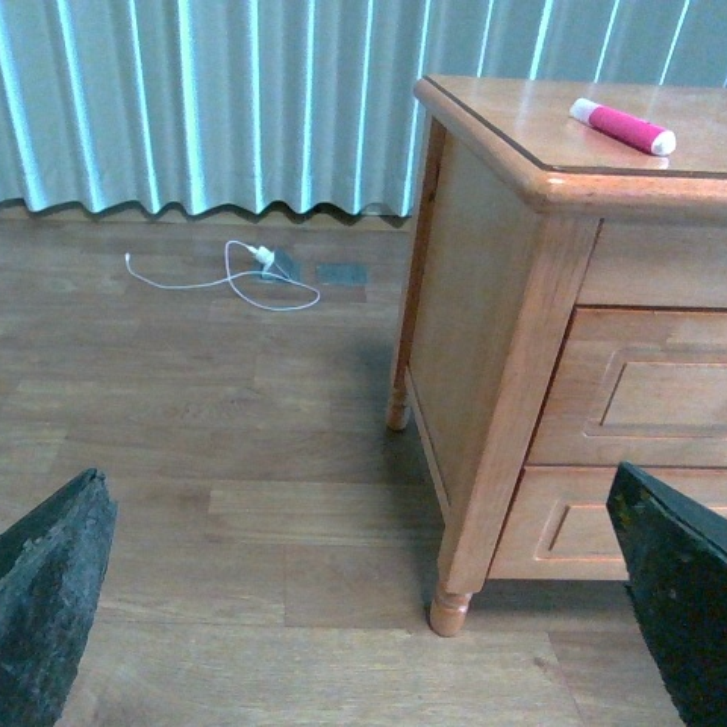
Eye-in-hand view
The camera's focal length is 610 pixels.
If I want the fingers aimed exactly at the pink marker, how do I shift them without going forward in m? right by 0.225, up by 0.006
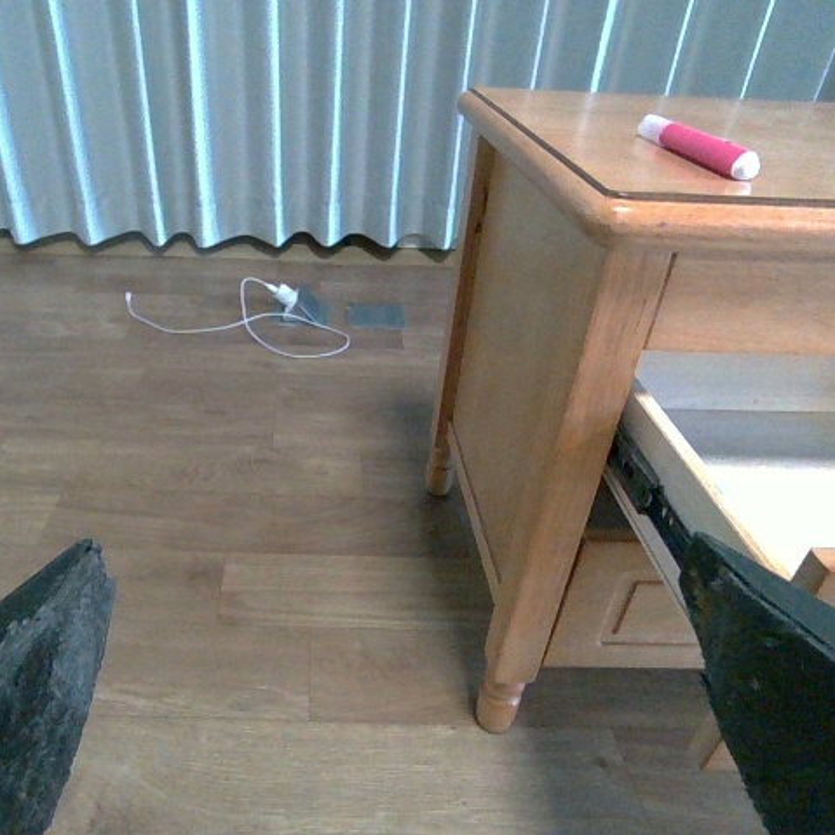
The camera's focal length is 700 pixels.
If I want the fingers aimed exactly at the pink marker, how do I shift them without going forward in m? right by 0.225, up by 0.006
